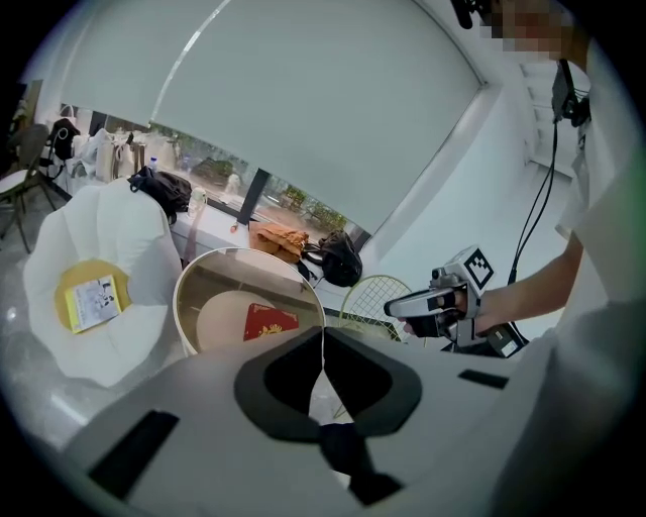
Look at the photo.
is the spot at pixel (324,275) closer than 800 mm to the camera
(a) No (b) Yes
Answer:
(a) No
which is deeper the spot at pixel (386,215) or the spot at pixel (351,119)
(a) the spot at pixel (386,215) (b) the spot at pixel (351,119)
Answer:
(a) the spot at pixel (386,215)
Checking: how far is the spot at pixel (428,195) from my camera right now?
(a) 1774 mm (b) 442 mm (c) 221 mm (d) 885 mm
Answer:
(d) 885 mm
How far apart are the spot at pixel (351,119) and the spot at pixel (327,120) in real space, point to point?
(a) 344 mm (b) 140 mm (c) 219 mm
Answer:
(b) 140 mm
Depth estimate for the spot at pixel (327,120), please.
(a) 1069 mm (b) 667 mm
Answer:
(b) 667 mm
